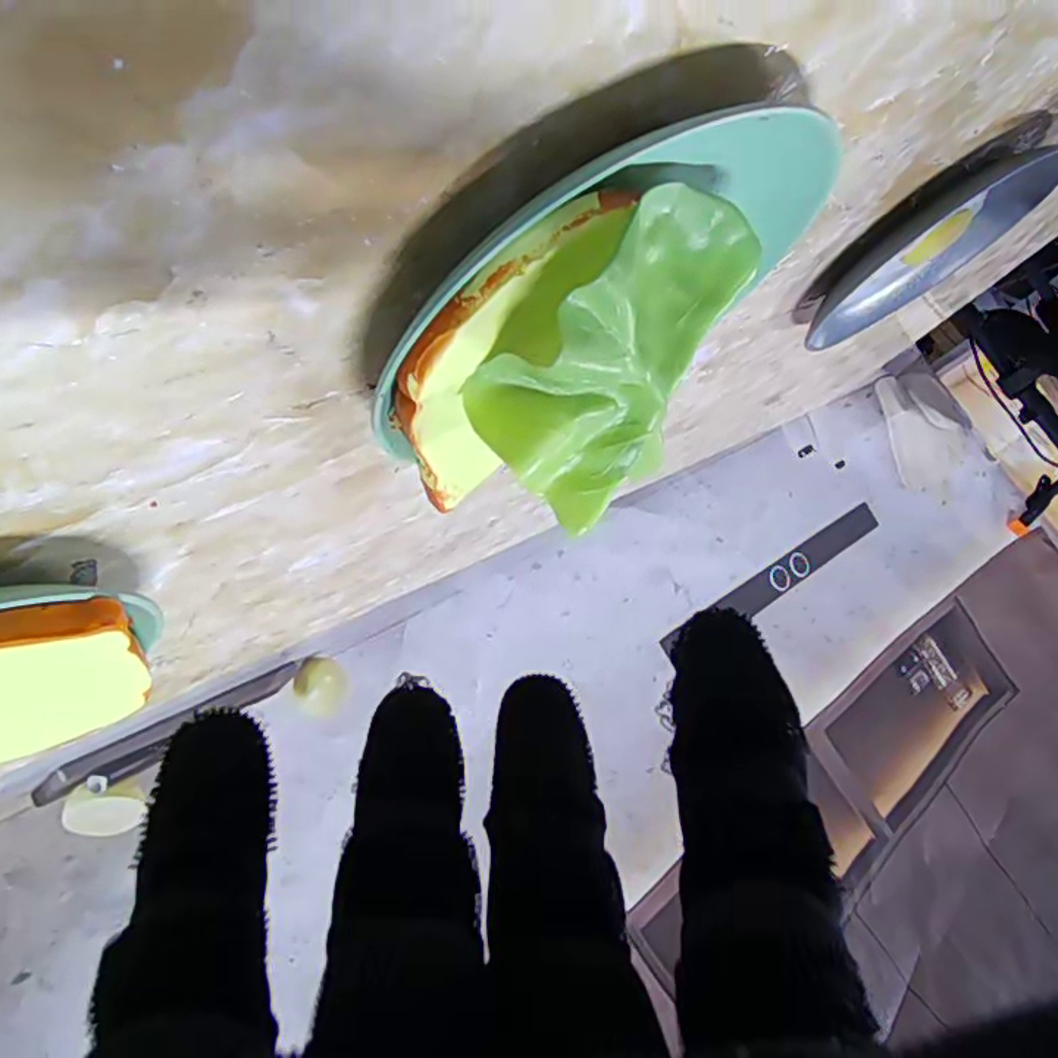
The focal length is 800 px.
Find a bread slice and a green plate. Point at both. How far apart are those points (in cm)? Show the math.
Bread slice: pixel (551, 262), depth ≈ 22.0 cm
Green plate: pixel (753, 152), depth ≈ 23.6 cm
Gap across the image ≈ 6.9 cm
Depth gap = 23.6 - 22.0 = 1.6 cm
Total distance = √(gap across the image² + depth gap²) = √(6.9² + 1.6²) = 7.1 cm
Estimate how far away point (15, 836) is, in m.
0.463
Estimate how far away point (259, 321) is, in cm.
21.0
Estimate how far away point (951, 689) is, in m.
0.943
